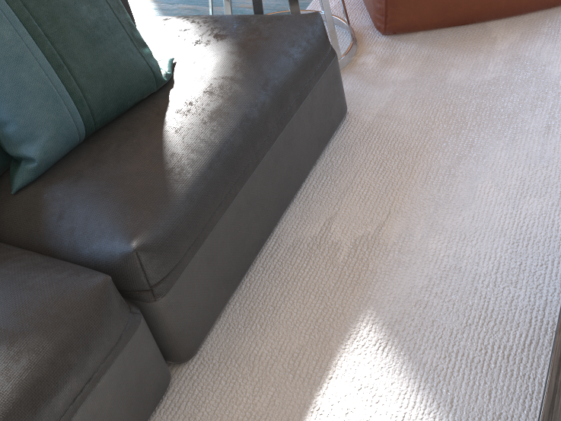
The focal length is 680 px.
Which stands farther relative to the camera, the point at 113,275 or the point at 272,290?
the point at 272,290

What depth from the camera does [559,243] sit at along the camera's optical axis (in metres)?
1.60

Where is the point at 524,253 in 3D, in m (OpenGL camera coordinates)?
(0.57, -0.10, -1.59)

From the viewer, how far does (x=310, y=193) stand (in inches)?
73.5

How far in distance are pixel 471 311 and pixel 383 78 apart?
1.02m

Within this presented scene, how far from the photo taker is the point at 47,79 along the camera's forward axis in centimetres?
140

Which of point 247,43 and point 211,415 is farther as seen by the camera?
point 247,43

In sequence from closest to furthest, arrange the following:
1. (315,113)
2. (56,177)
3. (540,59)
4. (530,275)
(56,177) → (530,275) → (315,113) → (540,59)

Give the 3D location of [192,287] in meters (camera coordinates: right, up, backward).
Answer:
(-0.19, -0.16, -1.45)

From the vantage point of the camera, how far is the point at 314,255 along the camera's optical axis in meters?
1.68

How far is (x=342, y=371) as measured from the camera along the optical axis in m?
1.42

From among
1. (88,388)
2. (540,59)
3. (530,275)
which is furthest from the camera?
(540,59)

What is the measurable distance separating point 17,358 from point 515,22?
2.03 metres

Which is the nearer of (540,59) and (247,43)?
(247,43)

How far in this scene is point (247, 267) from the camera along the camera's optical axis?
1.65 metres

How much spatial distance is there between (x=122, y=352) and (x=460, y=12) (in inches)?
69.0

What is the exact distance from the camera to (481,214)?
67.0 inches

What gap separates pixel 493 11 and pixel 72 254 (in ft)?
5.81

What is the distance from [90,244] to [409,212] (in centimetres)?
83

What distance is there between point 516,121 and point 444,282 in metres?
0.68

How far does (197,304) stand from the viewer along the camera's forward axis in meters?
1.47

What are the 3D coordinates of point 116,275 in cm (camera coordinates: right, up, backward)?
(-32, -13, -132)

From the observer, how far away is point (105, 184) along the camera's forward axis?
1.39 meters
